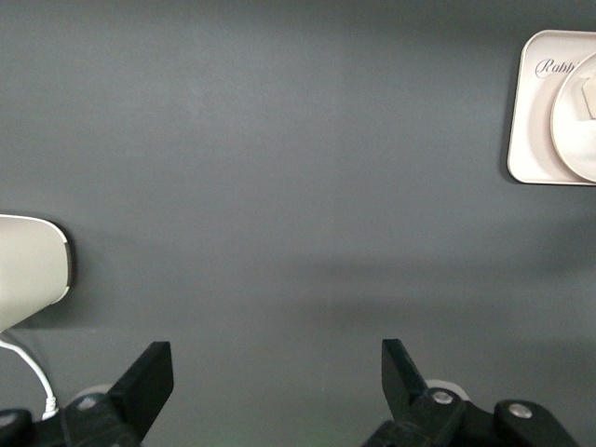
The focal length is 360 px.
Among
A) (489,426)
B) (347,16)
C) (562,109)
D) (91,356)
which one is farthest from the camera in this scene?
(91,356)

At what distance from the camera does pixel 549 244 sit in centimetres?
58.9

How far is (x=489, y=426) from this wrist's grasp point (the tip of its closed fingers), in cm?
9.1

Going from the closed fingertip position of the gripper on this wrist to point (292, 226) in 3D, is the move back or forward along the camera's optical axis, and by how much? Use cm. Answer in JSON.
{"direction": "forward", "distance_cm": 40.3}

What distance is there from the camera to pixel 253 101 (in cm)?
53.2

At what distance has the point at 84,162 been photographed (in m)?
0.537

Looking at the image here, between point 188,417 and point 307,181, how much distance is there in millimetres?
452

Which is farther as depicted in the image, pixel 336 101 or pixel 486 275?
pixel 486 275

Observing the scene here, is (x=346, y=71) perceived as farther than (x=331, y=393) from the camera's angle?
No

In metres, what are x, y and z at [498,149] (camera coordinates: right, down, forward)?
(0.309, -0.122, 0.559)

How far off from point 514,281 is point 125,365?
66.4 cm

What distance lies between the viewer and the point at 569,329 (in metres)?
0.616

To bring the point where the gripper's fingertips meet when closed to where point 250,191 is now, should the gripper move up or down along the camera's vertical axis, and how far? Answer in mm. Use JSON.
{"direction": "up", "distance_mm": 118}

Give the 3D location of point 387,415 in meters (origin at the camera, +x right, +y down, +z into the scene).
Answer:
(0.153, 0.332, 0.632)

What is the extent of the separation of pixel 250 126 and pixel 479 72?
1.161ft

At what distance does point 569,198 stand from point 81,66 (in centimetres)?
77.5

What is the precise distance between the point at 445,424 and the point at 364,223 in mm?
486

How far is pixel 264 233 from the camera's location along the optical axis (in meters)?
0.567

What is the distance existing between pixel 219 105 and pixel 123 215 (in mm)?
224

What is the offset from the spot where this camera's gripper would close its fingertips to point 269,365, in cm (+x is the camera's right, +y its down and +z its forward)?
(-4.2, 17.0, 44.2)

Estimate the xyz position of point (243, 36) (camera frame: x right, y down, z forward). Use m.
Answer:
(-0.083, -0.275, 0.517)

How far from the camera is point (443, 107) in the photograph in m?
0.545

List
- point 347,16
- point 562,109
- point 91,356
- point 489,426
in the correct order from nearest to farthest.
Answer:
point 489,426, point 347,16, point 562,109, point 91,356

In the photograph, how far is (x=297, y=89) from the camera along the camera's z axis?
1.746ft

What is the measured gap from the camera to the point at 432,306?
60.0 centimetres

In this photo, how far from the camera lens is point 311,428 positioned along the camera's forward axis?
63.0cm

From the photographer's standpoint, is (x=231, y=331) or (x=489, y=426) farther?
(x=231, y=331)
